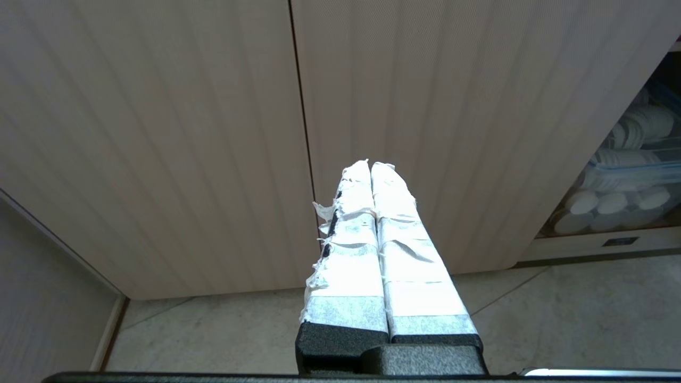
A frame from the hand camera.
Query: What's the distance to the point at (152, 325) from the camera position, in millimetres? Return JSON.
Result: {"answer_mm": 780}
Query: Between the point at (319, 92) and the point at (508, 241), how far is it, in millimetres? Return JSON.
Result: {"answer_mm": 507}
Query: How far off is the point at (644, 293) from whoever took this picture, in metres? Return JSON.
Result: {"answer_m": 0.789}
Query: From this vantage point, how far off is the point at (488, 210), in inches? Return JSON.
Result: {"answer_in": 23.7}
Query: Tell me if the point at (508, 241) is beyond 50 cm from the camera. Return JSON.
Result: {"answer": true}
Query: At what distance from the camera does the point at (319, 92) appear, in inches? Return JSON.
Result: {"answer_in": 15.5}
